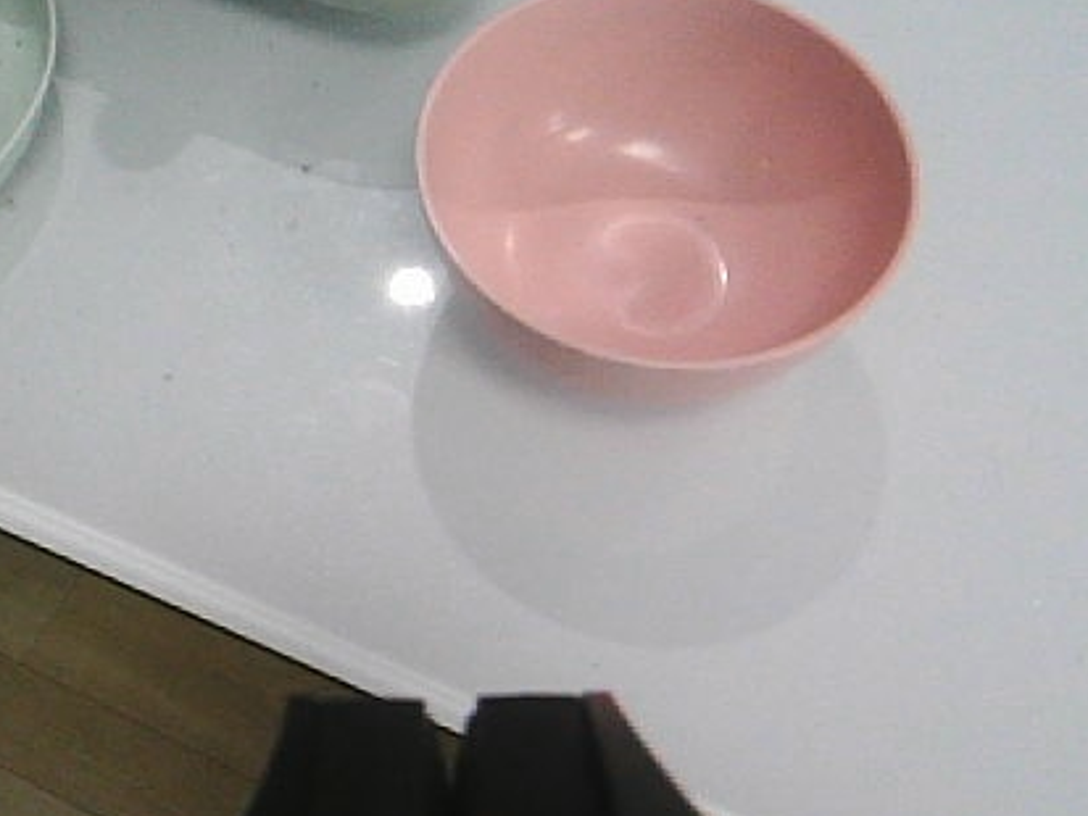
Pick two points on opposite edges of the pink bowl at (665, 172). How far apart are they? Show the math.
Actual size ≈ 13.3 cm
Edges: (420, 172), (912, 172)
Size in the image = 912 − 420 = 492 px
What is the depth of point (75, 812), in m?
1.085
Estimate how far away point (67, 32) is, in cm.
44.2
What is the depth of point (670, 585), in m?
0.357
